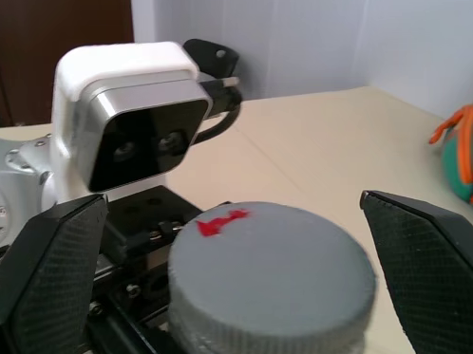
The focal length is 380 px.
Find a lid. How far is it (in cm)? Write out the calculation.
Location: (273, 282)
Opposite edges: (169, 270), (373, 296)
Size in the image = sqrt((373 - 169)^2 + (296 - 270)^2) = 206 px
Real size ≈ 4.6 cm
Depth = focal length * real size / size in the image = 380 * 4.6 / 206 = 8.5 cm
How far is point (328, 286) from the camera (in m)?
0.080
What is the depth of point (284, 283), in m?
0.078
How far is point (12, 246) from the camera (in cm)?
6.8
